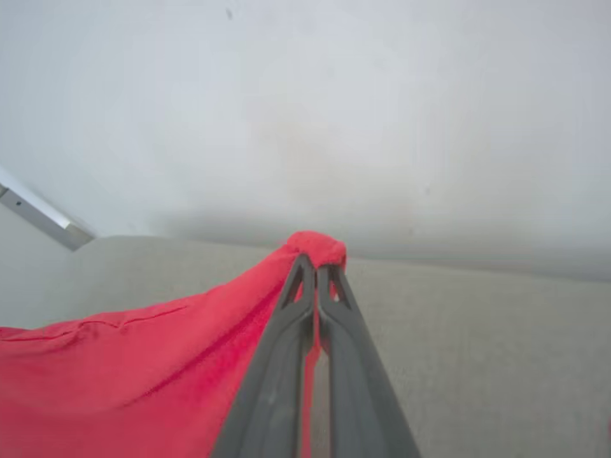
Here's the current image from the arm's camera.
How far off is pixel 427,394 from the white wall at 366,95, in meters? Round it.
Approximately 0.28 meters.
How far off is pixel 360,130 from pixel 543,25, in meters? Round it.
Approximately 0.18 meters.
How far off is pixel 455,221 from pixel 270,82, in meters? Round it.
Approximately 0.28 meters.
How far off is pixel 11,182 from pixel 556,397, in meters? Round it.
Approximately 1.16 meters.
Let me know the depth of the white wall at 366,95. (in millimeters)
Its depth is about 311 millimeters.
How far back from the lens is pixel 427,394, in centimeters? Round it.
Roughly 25 centimeters.
